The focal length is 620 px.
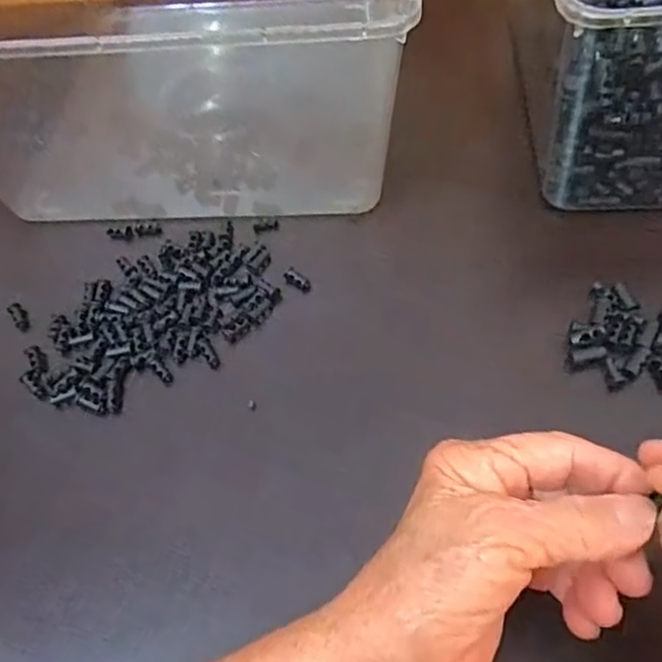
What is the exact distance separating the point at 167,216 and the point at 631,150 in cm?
29.2

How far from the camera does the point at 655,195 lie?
38.6cm

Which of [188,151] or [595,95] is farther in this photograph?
[188,151]

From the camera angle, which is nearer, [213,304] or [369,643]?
[369,643]

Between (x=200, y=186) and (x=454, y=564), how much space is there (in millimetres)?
315

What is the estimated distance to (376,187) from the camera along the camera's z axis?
1.344ft

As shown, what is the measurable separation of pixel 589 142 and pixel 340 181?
0.501 ft

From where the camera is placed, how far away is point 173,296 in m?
0.38

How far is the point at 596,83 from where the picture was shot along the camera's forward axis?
32.2 cm

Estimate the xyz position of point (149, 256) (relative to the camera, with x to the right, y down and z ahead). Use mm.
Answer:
(-118, -48, 403)

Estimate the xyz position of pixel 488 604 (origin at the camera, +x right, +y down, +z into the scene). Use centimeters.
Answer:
(5.2, 9.0, 20.4)

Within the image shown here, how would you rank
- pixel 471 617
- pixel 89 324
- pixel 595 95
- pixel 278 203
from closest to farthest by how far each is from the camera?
pixel 471 617, pixel 595 95, pixel 89 324, pixel 278 203

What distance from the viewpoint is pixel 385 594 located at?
0.21 m

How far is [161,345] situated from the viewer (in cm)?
36.6

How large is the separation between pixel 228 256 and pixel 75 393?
123 mm

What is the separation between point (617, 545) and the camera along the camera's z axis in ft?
0.69

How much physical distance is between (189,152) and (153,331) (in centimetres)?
14.6

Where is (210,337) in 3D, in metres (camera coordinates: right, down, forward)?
(-0.071, 0.004, 0.368)

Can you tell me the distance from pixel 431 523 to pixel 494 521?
0.071 feet

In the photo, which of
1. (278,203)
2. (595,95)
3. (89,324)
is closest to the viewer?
(595,95)

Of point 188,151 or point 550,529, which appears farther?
point 188,151

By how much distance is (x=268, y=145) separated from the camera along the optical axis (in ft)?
1.42

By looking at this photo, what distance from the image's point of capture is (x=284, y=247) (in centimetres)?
40.3
